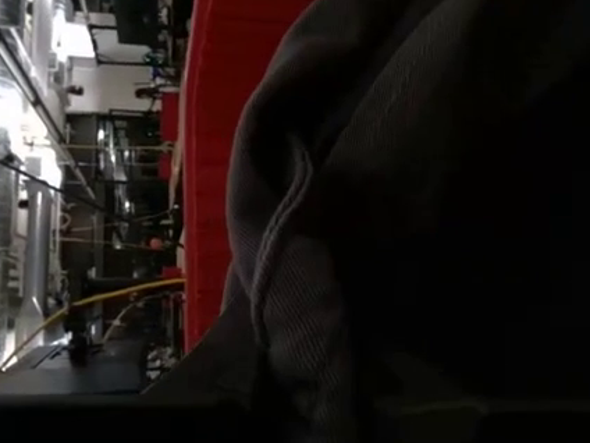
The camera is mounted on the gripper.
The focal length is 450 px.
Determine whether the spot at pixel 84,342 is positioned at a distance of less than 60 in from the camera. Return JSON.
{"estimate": true}
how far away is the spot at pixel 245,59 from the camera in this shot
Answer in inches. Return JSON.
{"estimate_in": 17.0}
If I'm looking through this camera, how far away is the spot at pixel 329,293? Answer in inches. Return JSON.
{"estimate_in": 3.3}
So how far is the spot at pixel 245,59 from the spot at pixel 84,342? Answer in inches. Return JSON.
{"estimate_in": 37.4}
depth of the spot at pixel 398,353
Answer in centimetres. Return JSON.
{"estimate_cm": 7.3}
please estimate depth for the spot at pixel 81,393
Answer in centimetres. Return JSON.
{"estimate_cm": 86.0}
